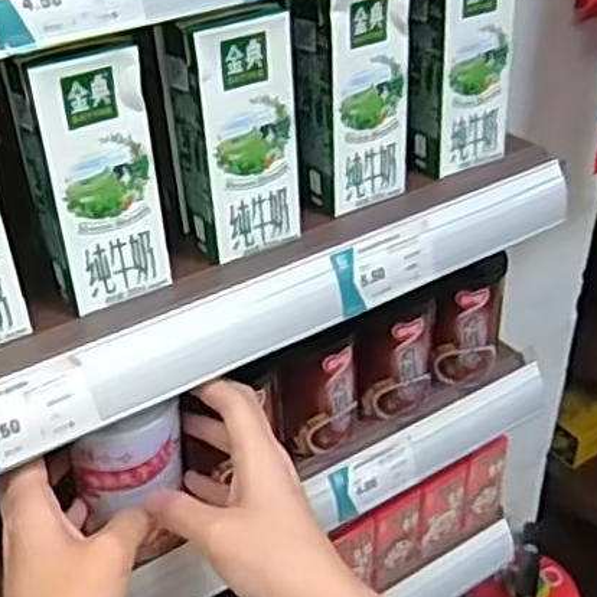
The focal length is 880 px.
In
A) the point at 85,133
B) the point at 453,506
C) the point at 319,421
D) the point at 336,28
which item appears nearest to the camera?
the point at 85,133

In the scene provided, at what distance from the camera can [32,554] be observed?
410mm

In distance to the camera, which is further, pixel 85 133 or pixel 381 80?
pixel 381 80

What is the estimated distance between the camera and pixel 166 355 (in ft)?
1.510

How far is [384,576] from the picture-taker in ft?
2.387

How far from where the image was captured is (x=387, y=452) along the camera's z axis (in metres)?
0.622

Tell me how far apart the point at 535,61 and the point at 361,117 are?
297mm

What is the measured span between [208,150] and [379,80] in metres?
0.118

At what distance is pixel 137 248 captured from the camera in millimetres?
461

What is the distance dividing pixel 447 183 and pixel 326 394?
15.7 centimetres

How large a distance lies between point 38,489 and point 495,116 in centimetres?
35.9

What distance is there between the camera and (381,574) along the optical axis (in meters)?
0.723

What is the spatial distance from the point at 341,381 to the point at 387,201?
12.1 centimetres

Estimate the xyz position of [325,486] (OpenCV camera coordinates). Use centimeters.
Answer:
(1.8, 12.8, 60.1)

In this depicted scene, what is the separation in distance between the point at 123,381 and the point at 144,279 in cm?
5.8

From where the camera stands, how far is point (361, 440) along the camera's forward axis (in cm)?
62.5

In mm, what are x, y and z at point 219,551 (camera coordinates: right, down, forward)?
(-39, 125, 433)

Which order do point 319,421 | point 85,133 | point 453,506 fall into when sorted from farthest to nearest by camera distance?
point 453,506 > point 319,421 > point 85,133

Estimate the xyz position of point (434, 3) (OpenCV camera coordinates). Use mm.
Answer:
(80, -173, 522)

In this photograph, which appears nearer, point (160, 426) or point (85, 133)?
point (85, 133)

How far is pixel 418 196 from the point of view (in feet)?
1.848

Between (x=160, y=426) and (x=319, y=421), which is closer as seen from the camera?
(x=160, y=426)

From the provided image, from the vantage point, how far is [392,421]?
25.11 inches
